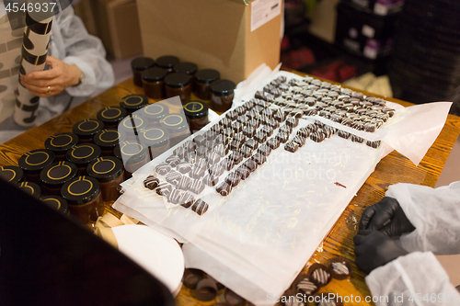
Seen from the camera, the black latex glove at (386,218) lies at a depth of 29.3 in.
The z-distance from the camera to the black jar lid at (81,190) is 29.5 in.
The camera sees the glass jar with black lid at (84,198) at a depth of 28.9 in.
